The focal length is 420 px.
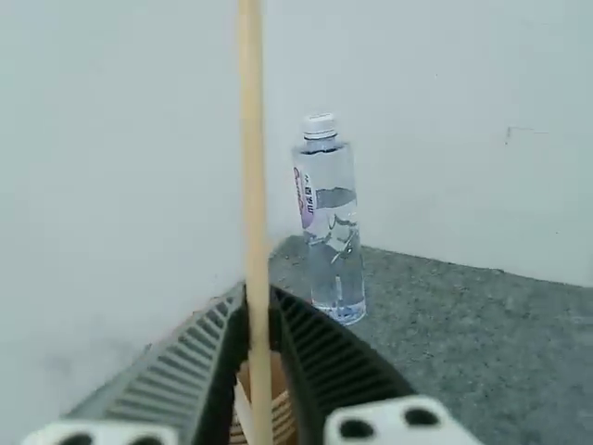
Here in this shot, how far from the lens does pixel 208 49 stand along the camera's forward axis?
1.638 feet

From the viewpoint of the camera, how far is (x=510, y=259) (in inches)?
21.27

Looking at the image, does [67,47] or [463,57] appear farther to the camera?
[463,57]

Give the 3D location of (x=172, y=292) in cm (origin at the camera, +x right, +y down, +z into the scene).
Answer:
(-14.8, 9.8, 54.1)

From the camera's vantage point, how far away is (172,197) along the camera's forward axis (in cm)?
50.7

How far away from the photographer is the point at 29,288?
0.395 meters

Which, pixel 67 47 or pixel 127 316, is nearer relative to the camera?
pixel 67 47

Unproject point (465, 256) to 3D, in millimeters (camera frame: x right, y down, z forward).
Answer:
(241, 54, 571)

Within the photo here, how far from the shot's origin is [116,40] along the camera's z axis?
407 mm

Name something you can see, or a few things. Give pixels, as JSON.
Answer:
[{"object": "clear water bottle", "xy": [325, 222]}]

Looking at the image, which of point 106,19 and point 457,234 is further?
point 457,234

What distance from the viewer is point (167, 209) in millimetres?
504

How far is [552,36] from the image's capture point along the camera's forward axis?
0.414m

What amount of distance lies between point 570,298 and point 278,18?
479 millimetres

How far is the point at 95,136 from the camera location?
0.411 meters

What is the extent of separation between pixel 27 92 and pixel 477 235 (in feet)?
1.712

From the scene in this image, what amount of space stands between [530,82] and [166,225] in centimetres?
43.4

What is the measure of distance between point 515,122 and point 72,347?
1.750 feet
